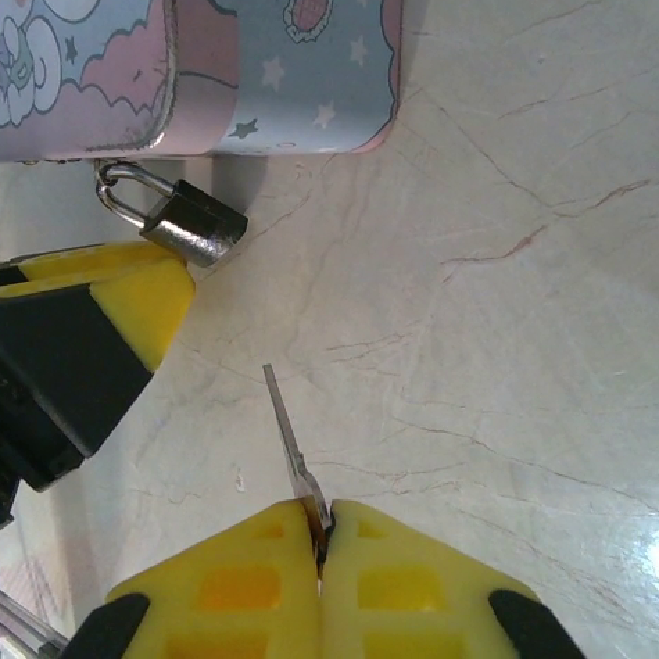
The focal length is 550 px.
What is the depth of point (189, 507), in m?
0.272
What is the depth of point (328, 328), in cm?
18.4
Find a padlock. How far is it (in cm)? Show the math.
Location: (190, 222)
Edges: (150, 239), (180, 181)
Size in pixels = sqrt((180 - 150)**2 + (239 - 181)**2) = 65 px
Physical size ~ 2.2 cm
Depth = focal length * physical size / size in pixels = 550 * 2.2 / 65 = 18.6 cm
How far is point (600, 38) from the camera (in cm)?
11.4
